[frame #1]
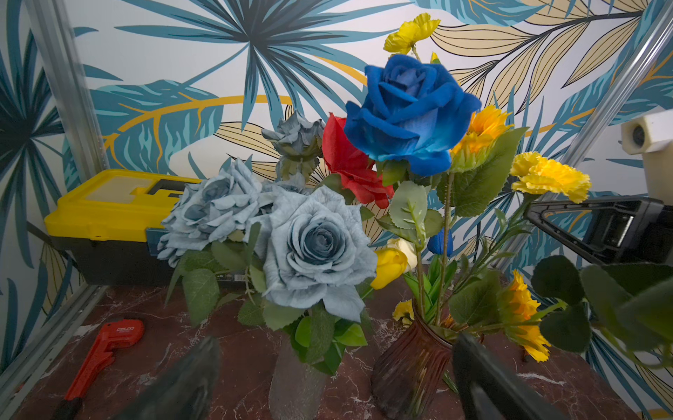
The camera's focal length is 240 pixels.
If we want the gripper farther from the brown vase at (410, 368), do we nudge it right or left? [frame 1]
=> left
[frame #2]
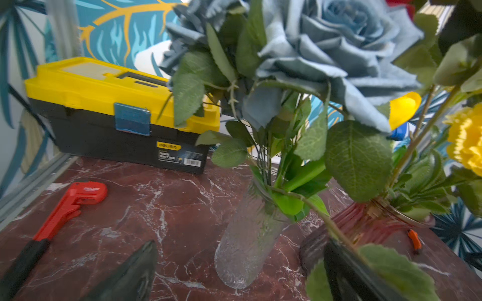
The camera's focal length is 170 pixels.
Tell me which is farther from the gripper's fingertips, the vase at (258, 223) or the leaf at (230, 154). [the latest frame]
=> the vase
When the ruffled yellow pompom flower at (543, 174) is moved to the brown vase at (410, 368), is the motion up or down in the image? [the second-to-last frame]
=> down
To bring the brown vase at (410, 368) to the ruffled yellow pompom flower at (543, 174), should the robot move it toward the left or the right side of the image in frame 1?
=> right
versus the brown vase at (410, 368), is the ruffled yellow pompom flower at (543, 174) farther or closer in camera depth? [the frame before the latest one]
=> closer
